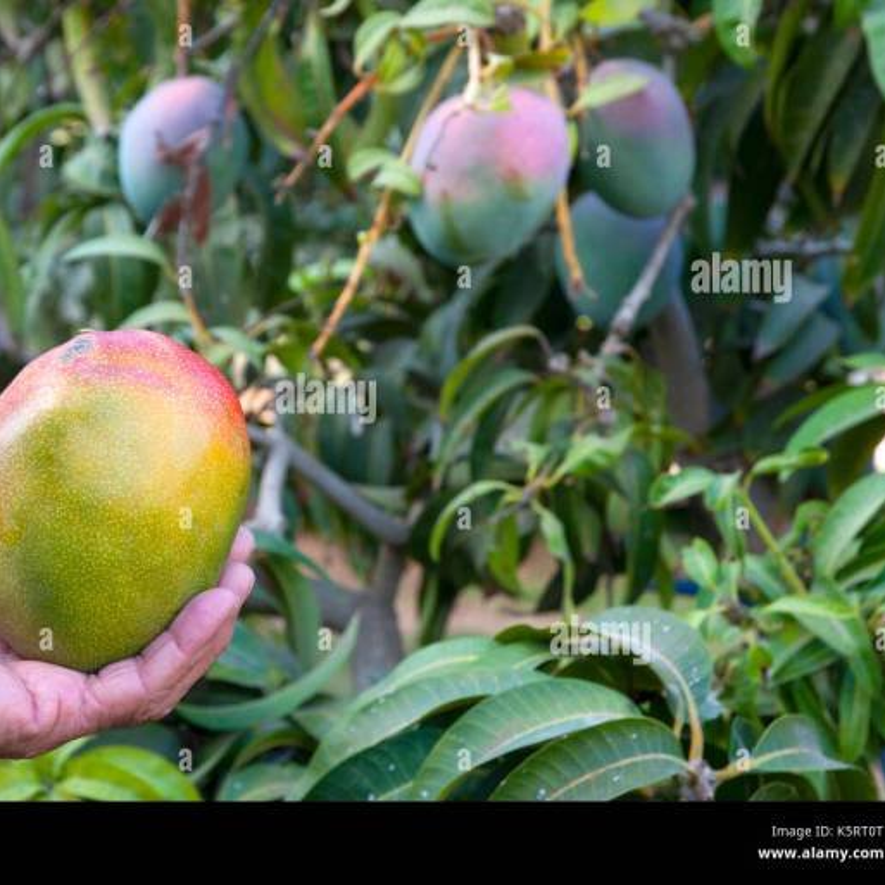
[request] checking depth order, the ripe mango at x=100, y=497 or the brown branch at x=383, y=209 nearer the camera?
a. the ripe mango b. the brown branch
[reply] a
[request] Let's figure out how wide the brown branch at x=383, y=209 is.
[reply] 0.8cm
